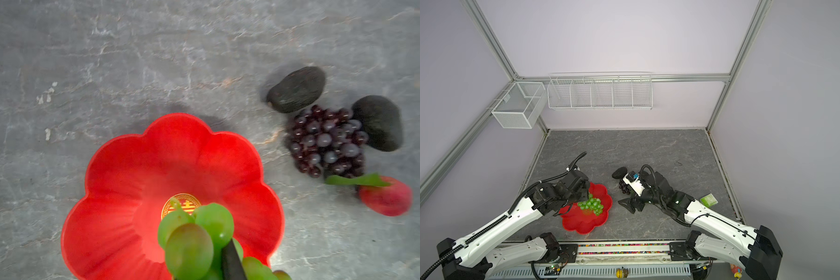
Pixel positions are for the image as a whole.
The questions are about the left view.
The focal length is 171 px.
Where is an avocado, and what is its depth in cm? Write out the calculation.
Pixel: (297, 88)
Edge pixels: (286, 76), (309, 104)
Size in the image = sqrt((309 - 286)**2 + (104 - 76)**2) = 36 px
Real size ~ 5.2 cm
Depth = focal length * real size / size in the image = 171 * 5.2 / 36 = 24.7 cm
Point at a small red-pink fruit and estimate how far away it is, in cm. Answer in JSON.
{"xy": [386, 196], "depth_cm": 24.7}
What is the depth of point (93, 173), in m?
0.20
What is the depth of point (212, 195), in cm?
25.9
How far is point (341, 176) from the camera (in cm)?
26.3
